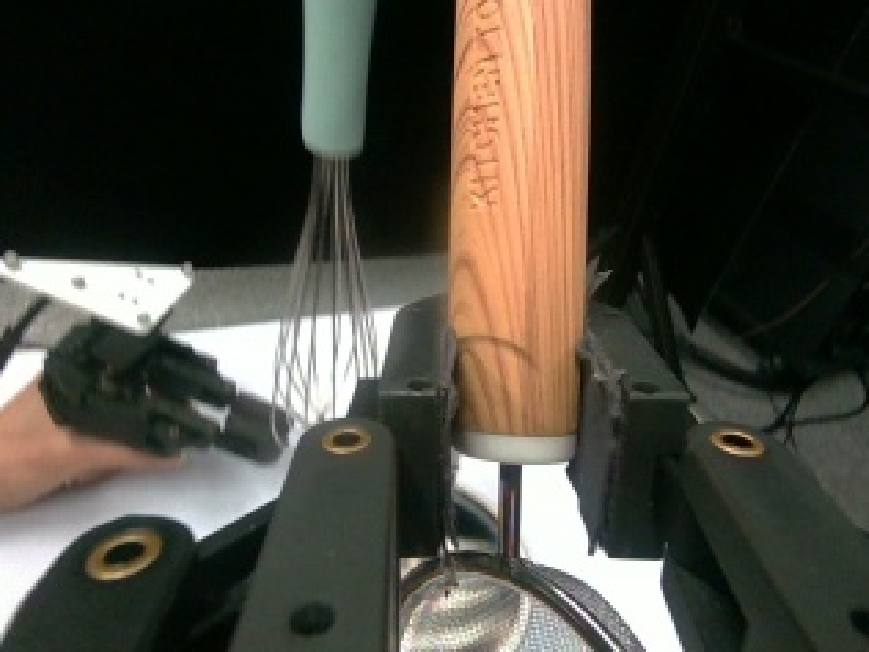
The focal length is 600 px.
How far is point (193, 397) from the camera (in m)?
0.378
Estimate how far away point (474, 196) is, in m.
0.092
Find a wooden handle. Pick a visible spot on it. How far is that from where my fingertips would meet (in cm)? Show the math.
Where the fingertips would meet: pixel (494, 355), depth ≈ 11.2 cm
Wooden handle: pixel (523, 28), depth ≈ 8.8 cm
Ahead = object depth − fingertip depth = 8.8 − 11.2 = -2.4 cm
Right of the fingertips ≈ 0.2 cm
Down from the fingertips ≈ -5.0 cm
Straight-line distance = √(ahead² + right² + down²) = √((-2.4)² + 0.2² + (-5.0)²) = 5.5 cm
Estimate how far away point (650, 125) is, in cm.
136.2
